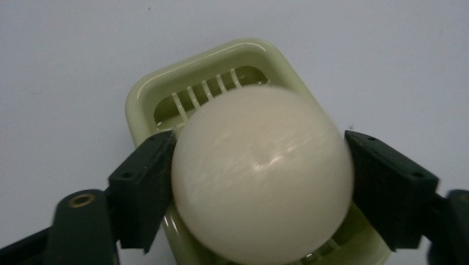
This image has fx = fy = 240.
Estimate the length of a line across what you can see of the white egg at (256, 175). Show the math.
Actual span ≈ 6.1 cm
Edge pixels: (173, 175), (352, 175)
Span in pixels = 352 − 173 = 179 px
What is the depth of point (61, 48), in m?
0.172
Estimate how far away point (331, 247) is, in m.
0.105
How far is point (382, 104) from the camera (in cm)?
14.9
